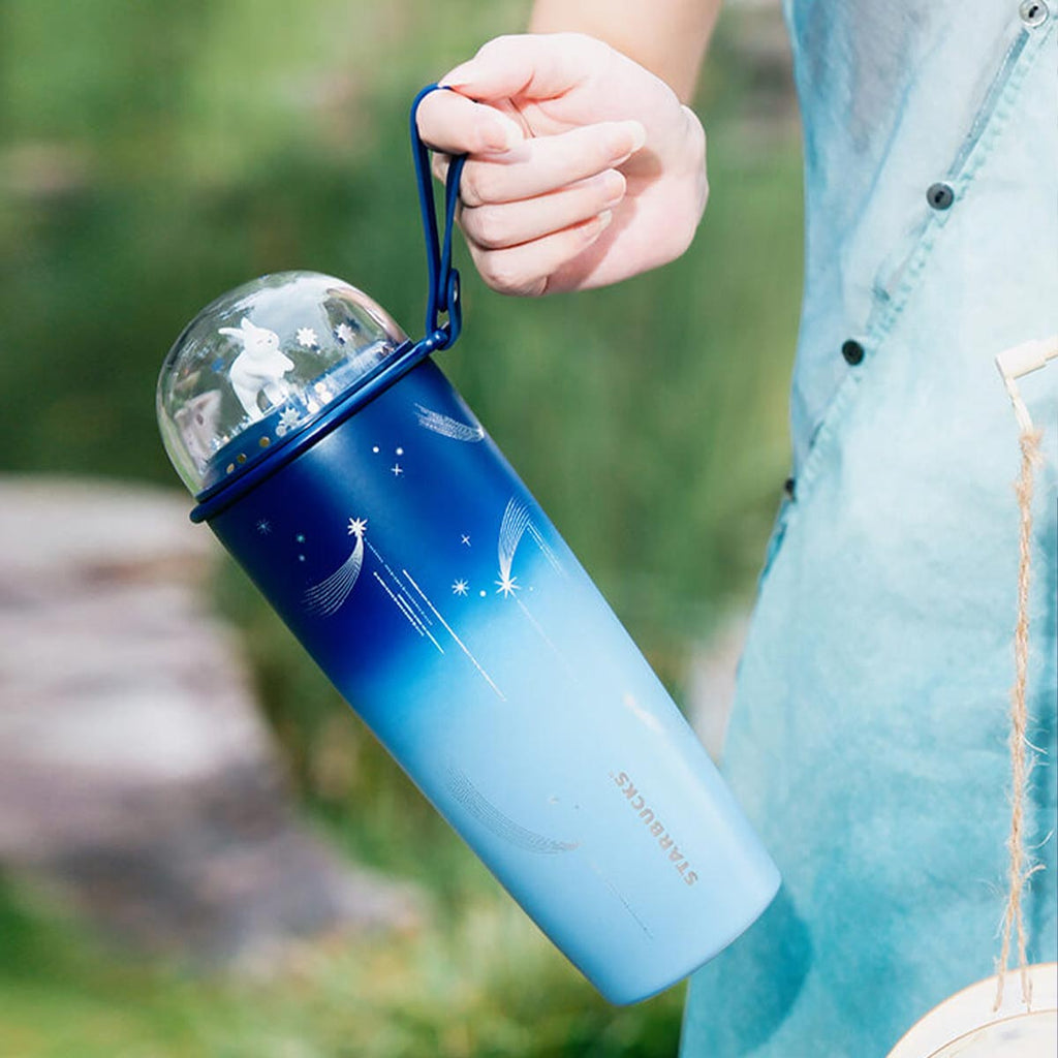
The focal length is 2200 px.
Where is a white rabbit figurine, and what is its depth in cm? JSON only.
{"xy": [257, 366], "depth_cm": 62.5}
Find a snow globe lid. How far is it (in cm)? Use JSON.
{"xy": [267, 369], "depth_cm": 62.3}
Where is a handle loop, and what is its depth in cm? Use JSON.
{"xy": [436, 246], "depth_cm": 62.8}
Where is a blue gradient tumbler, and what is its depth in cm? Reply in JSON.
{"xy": [456, 615], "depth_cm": 60.8}
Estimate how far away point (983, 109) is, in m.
0.647
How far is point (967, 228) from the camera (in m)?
0.651
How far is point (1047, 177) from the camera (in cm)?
64.2
